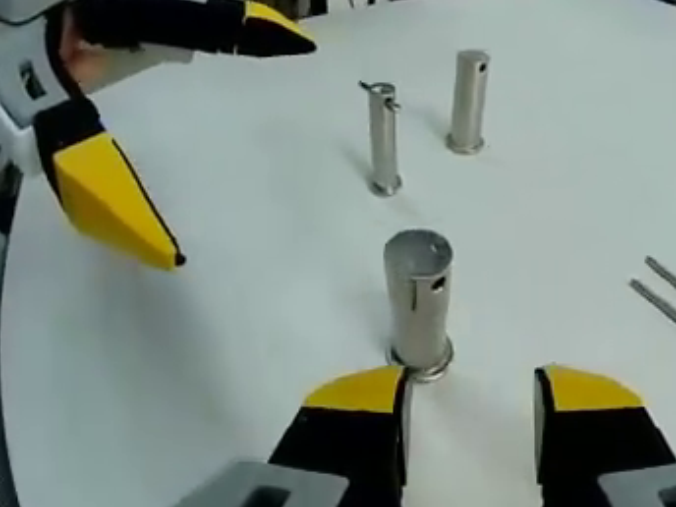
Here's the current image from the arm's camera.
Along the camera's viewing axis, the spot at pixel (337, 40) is 41 cm out.
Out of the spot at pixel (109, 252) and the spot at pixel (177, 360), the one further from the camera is the spot at pixel (109, 252).
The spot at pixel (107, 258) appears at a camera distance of 22 cm.
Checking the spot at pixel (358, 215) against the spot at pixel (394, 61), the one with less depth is the spot at pixel (358, 215).
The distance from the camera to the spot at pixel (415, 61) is 36 cm.
